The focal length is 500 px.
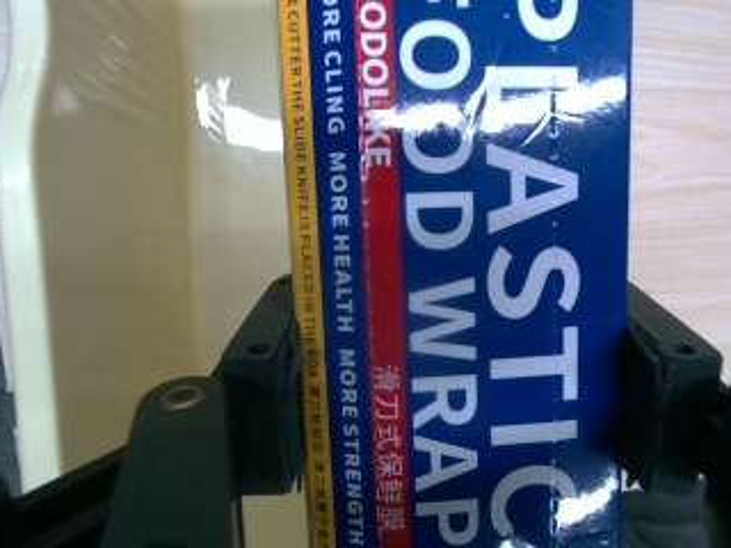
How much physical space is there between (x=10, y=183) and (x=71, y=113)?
3.4 cm

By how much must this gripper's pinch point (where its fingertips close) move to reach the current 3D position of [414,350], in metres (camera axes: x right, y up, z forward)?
(-0.009, -0.005, -0.035)

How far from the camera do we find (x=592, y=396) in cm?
7.9

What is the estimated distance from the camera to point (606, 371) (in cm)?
7.9

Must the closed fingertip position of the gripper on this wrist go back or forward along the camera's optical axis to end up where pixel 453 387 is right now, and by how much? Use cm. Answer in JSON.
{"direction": "back", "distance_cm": 3.4}

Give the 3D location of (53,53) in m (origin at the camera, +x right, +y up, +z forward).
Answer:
(-0.092, 0.066, 0.153)

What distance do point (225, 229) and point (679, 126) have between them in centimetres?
30.6

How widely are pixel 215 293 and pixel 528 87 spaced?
25.2 centimetres

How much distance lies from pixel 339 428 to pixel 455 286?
0.096 ft

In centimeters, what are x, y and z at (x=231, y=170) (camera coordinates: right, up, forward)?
(-7.6, 5.9, 28.8)

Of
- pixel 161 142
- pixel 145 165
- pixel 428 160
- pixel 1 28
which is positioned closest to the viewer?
pixel 428 160

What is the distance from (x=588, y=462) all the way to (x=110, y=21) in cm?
21.4

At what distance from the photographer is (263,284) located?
0.299 m

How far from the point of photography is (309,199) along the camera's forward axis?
0.075m

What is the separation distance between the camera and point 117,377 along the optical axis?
0.629ft

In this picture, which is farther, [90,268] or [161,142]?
[161,142]

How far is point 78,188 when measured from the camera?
0.166 metres

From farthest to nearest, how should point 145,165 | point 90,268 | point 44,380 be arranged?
point 145,165
point 90,268
point 44,380

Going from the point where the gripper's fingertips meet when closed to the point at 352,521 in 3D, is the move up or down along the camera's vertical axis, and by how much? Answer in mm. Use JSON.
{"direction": "down", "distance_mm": 33}

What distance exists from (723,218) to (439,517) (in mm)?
365

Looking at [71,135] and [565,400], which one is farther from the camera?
[71,135]

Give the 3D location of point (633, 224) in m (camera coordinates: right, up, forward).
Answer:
(0.185, 0.034, 0.329)

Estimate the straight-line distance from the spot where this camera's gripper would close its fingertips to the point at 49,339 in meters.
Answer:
0.113

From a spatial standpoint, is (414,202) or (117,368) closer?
(414,202)

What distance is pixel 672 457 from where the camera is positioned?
7.1 centimetres

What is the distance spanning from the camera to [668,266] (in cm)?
33.8

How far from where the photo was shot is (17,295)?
0.468ft
